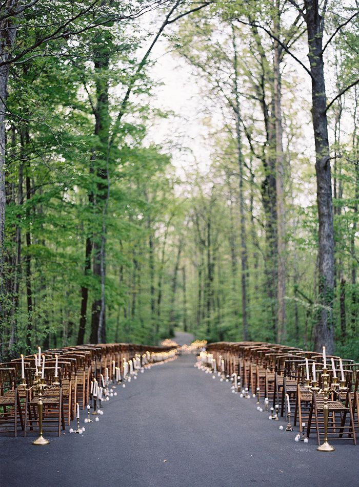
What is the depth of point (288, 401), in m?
8.867
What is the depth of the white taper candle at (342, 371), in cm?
728.3
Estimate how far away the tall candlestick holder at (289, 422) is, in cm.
842.2
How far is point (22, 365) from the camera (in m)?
7.254
